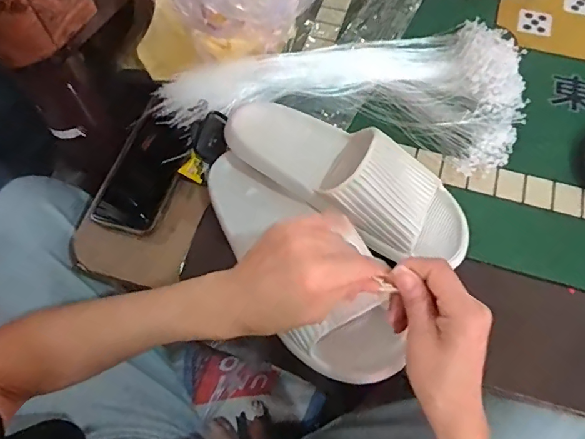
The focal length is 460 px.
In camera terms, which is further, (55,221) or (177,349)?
(177,349)

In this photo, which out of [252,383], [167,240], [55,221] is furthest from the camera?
[252,383]

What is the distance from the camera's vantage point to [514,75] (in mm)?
541

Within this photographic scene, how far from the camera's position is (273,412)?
0.591 metres

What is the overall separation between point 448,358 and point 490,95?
0.356 m

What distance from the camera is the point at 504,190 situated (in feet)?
1.690

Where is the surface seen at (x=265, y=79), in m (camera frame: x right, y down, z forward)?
(-0.033, -0.172, 0.562)

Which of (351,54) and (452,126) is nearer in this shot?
(452,126)

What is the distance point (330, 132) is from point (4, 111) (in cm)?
47.4

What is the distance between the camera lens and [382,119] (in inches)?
21.88

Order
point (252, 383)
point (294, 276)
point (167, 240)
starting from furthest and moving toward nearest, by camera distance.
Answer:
point (252, 383) > point (167, 240) > point (294, 276)

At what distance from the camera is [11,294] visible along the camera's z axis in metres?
0.524

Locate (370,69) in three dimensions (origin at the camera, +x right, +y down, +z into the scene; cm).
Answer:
(10.0, -19.2, 58.8)

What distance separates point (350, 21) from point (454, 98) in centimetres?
19.2

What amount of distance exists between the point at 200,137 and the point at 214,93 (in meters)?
0.061

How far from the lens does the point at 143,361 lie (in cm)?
56.3

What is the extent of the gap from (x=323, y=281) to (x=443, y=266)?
0.085m

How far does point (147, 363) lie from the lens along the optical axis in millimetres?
566

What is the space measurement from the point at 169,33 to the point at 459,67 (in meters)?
0.356

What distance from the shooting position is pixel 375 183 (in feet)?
1.417

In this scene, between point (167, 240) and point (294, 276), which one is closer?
point (294, 276)

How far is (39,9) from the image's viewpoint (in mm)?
392

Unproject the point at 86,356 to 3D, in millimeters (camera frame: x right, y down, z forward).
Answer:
(-157, 104, 349)
